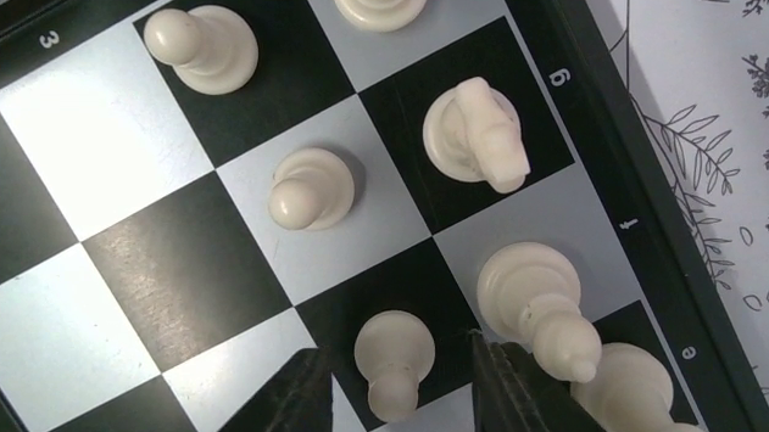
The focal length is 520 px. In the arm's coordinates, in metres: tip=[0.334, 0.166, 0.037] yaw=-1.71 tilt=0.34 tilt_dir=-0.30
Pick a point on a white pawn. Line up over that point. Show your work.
White pawn: pixel (394, 354)
Where the gripper would land: (413, 376)
Gap right in the picture ~ -0.003 m
Gap up in the picture ~ 0.002 m
Picture right, in the arm's axes = (cos(yaw), sin(yaw)) = (cos(-1.71), sin(-1.71)) = (-0.139, -0.990)
Picture up, in the arm's axes = (-sin(yaw), cos(yaw)) = (0.990, -0.139)
Move = gap right * picture right + gap up * picture up = -0.003 * (-0.139, -0.990) + 0.002 * (0.990, -0.139) = (0.002, 0.003) m
New position = tip + move = (0.334, 0.166) + (0.002, 0.003) = (0.336, 0.169) m
Distance to move = sqrt(0.002**2 + 0.003**2) = 0.004 m
Already lined up (within 0.02 m)? 0.004 < 0.02, so yes
